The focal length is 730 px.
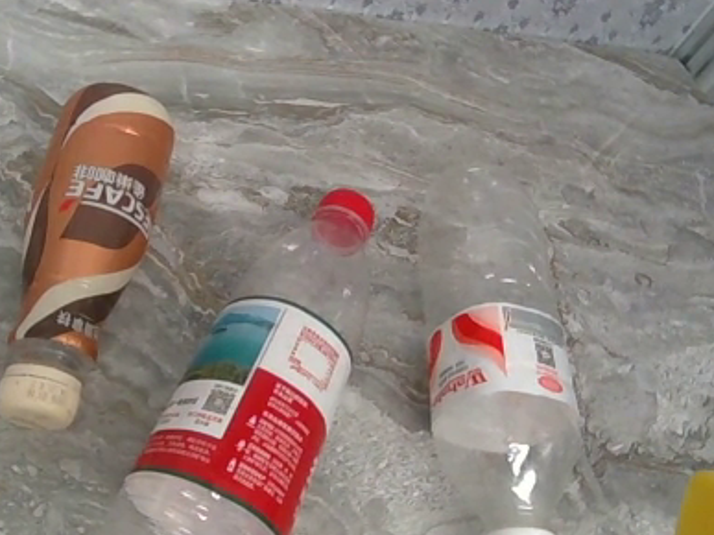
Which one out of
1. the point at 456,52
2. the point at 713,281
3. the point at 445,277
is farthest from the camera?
the point at 456,52

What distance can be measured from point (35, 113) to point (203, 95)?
10.7 centimetres

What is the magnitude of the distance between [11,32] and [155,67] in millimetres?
90

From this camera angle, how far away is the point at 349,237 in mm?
377

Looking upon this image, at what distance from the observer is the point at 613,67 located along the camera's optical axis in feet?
2.27

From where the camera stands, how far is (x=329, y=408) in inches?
12.06

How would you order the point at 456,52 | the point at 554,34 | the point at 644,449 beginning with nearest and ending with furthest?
1. the point at 644,449
2. the point at 456,52
3. the point at 554,34

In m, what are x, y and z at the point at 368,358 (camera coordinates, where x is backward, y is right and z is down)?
(-0.389, 0.005, 0.048)

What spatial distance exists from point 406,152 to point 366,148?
0.102 ft

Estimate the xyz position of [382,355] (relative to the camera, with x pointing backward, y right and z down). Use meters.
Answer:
(-0.394, 0.013, 0.047)

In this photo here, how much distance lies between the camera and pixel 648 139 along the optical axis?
637mm

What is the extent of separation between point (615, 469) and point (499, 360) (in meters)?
0.12

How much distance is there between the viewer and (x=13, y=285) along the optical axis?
1.098ft

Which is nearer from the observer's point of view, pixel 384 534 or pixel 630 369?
pixel 384 534

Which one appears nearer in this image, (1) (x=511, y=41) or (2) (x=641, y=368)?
(2) (x=641, y=368)

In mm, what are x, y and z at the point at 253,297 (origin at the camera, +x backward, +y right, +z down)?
(-319, -46, 13)

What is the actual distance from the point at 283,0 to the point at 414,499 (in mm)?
409

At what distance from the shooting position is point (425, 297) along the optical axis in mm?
410

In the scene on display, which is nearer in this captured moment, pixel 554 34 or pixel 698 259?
pixel 698 259

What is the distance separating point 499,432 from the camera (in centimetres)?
33.2

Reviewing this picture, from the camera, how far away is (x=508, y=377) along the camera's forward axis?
13.15 inches

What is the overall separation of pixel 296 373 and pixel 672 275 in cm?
34.5

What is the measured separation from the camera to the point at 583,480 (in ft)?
1.30
